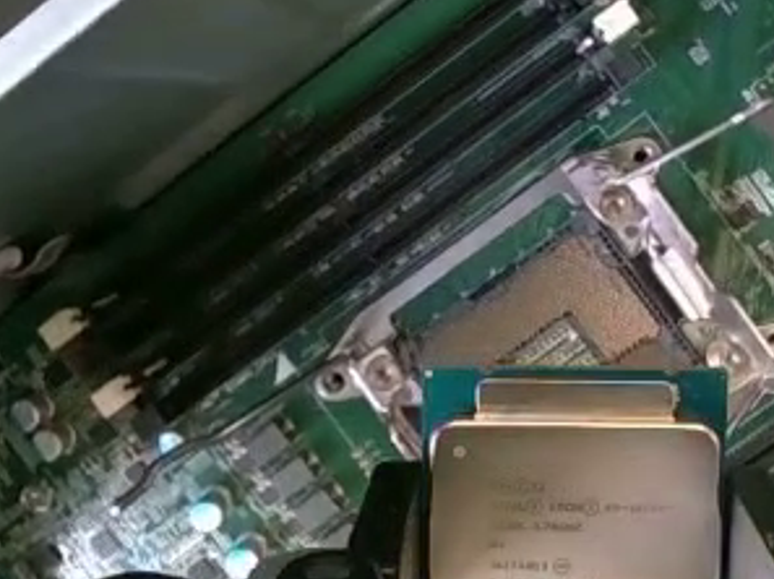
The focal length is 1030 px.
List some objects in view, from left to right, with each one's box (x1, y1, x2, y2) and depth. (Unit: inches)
1. black RAM slot: [96, 3, 560, 342]; 9.8 in
2. black RAM slot: [122, 44, 584, 373]; 10.2 in

